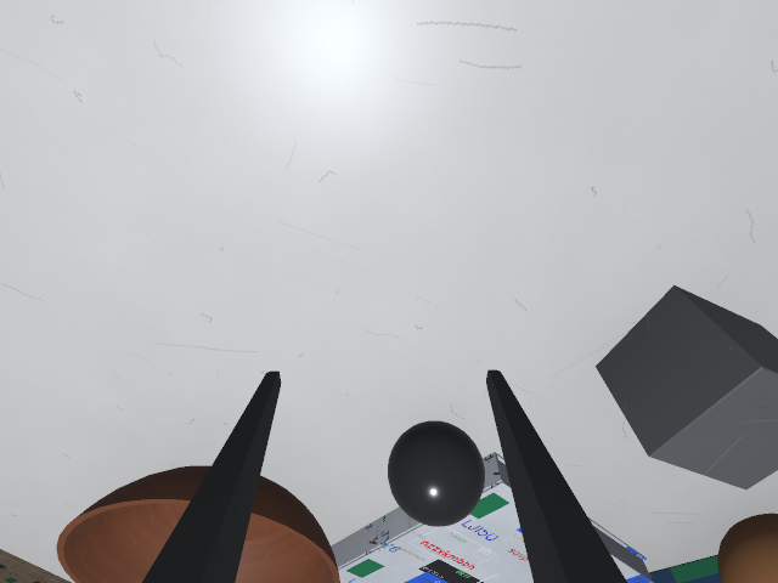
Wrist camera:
1. how far do I still have to push forward to be even with the bowl near [147, 527]
A) 2.8 cm
B) 5.0 cm
C) 0.9 cm
D) 1.6 cm
A
2. Should the TCP slide left or right to align with the ball near [435, 474]?
A) right
B) left
A
3. I need the distance from the fingertips to point [51, 286].
A) 13.4 cm
B) 21.8 cm
C) 8.2 cm
D) 5.1 cm
A
4. how far till the fingertips are even with point [452, 193]
A) 2.3 cm
B) 3.6 cm
B
